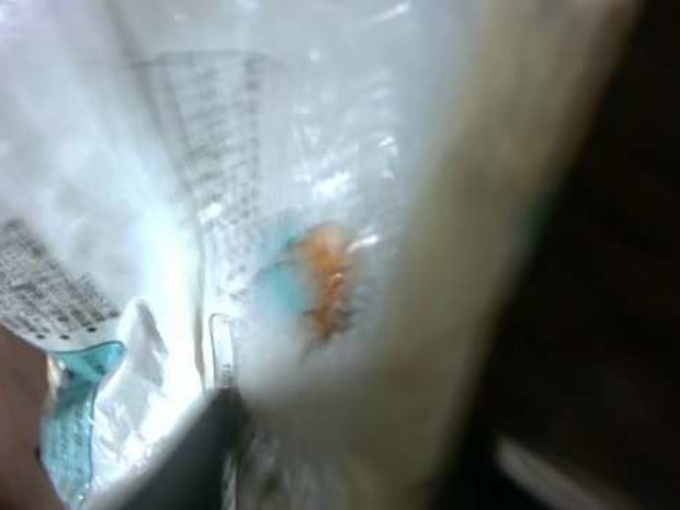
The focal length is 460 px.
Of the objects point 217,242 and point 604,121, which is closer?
point 604,121

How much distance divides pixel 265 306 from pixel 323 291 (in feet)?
0.045

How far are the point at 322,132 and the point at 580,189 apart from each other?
48mm

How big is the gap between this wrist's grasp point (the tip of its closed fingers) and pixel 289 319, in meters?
0.021

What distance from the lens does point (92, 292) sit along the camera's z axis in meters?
0.127

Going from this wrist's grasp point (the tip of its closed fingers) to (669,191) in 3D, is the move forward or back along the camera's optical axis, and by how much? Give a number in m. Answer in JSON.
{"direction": "back", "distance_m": 0.021}

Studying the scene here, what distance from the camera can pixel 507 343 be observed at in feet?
0.283

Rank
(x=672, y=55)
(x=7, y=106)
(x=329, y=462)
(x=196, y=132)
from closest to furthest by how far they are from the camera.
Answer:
(x=672, y=55)
(x=329, y=462)
(x=196, y=132)
(x=7, y=106)

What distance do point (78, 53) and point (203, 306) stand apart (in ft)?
0.288

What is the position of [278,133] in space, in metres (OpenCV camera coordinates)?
(-0.013, -0.026, 0.099)

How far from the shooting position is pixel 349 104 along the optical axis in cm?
9.0

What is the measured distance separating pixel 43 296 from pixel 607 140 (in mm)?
143

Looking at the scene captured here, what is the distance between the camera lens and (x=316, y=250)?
9.5cm

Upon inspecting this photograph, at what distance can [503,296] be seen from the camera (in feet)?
0.276

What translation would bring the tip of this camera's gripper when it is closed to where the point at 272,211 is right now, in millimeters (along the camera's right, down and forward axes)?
(-8, -44, 5)

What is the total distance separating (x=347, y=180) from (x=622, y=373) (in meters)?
0.059

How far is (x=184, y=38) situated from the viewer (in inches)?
4.44

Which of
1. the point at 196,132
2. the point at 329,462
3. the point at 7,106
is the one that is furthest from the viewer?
the point at 7,106

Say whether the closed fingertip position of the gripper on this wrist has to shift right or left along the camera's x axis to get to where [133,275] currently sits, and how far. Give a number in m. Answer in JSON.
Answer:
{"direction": "left", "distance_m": 0.051}

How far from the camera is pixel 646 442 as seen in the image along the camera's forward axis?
8.1cm

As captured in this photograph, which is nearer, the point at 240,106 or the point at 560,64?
the point at 560,64

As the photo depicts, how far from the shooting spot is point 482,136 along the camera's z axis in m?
0.079

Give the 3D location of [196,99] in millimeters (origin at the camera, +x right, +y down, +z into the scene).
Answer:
(-36, -38, 111)

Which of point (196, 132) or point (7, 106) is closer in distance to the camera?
point (196, 132)

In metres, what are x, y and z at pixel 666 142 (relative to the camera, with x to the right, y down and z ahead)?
(0.049, -0.017, 0.072)

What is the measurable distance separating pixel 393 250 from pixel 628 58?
47mm

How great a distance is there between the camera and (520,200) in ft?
0.259
